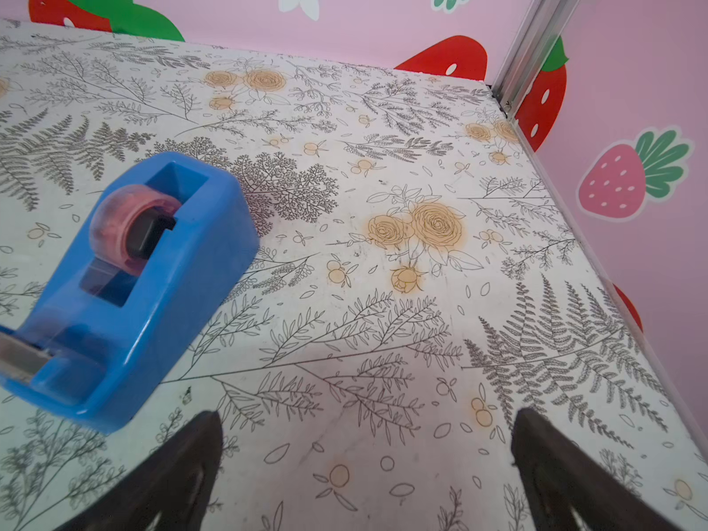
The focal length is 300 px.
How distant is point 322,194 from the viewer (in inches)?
8.89

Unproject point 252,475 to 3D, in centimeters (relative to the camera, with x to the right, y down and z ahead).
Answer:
(-4.4, 8.5, 13.2)

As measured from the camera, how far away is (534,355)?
0.178 metres

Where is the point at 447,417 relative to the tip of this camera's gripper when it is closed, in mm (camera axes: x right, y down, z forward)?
(45, 25, 58)

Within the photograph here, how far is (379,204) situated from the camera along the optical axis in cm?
22.8

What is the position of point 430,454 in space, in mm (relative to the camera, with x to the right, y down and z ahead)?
(38, 85, 144)

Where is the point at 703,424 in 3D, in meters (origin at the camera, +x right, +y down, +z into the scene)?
(0.234, 0.099, 0.193)

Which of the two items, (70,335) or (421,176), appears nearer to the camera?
(70,335)

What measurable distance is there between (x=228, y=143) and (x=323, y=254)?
4.95 inches

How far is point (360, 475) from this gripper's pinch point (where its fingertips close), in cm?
5.7

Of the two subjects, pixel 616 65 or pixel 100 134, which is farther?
pixel 616 65

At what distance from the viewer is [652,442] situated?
16.0 centimetres

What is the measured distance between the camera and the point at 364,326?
0.174 meters

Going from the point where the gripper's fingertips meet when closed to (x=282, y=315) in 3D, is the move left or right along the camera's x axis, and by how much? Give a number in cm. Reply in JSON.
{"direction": "left", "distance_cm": 4.4}

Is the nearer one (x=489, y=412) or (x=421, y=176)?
(x=489, y=412)

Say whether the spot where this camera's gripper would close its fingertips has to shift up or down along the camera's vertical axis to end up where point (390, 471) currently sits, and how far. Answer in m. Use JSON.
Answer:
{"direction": "down", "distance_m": 0.040}

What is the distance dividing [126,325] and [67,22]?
0.384 m

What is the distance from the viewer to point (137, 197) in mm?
129

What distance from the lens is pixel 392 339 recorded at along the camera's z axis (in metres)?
0.172

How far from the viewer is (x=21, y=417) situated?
0.133 metres

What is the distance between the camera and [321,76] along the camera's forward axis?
1.042 feet

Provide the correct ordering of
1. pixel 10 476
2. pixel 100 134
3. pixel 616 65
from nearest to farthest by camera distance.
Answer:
pixel 10 476
pixel 100 134
pixel 616 65

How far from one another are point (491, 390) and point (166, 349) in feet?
0.549

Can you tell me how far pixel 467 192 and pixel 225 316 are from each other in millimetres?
204

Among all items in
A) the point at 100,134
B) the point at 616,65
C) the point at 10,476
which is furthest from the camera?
the point at 616,65

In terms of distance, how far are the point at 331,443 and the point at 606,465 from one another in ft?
0.468

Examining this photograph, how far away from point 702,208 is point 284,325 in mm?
301
